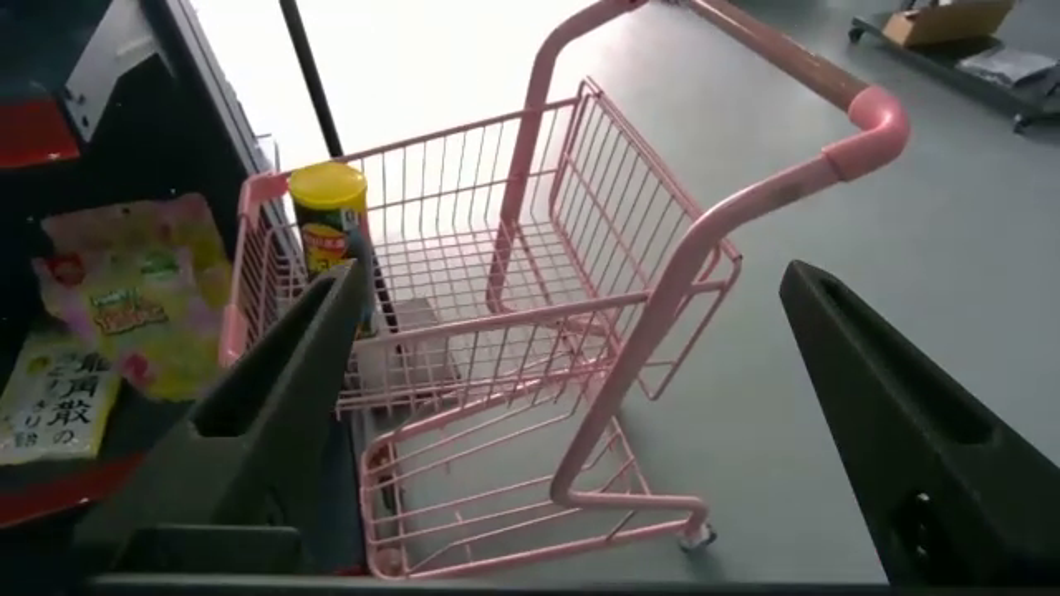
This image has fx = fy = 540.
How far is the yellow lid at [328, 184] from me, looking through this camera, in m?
0.493 metres.
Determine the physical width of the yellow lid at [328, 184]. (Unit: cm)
6.7 centimetres.
